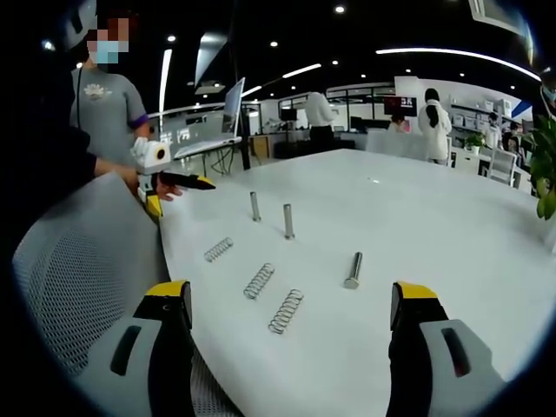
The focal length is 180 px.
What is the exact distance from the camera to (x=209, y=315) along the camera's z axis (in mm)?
165

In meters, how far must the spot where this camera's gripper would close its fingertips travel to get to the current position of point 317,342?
0.069

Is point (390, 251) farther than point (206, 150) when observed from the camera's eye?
No

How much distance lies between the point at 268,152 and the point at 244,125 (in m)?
4.216

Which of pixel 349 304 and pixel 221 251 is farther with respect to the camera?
pixel 221 251

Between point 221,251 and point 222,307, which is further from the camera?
point 221,251

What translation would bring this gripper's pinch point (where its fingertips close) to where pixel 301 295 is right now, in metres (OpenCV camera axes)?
(0.015, 0.039, 0.063)

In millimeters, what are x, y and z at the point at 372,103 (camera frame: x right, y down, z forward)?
(2192, -2562, 3754)

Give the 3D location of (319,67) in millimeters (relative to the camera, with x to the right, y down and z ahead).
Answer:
(849, -3444, 3590)

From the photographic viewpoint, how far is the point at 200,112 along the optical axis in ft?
14.320

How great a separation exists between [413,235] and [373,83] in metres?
5.043

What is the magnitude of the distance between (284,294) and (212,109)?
550.6 centimetres

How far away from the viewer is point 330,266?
228 millimetres

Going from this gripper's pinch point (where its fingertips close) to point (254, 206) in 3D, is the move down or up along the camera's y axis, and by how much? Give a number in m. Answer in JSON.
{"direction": "up", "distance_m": 0.060}

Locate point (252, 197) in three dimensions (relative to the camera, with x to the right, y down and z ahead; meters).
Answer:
(-0.062, -0.015, 0.346)

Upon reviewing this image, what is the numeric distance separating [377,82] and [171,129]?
5741mm

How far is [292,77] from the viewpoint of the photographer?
432.8cm

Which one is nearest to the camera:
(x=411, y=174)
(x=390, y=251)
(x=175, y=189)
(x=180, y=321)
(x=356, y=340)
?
(x=180, y=321)

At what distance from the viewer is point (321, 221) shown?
1.114 feet

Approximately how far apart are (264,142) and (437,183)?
4.769m

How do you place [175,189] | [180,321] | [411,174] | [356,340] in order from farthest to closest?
[411,174] → [175,189] → [356,340] → [180,321]

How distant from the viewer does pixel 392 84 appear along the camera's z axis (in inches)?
127.68

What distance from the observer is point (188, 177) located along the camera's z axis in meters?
0.376

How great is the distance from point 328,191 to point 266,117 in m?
5.150

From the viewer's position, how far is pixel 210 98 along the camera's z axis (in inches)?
173.90

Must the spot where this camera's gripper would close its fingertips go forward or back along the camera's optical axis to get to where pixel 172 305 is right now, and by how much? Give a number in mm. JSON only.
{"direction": "back", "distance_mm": 56}

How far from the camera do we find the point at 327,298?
181 millimetres
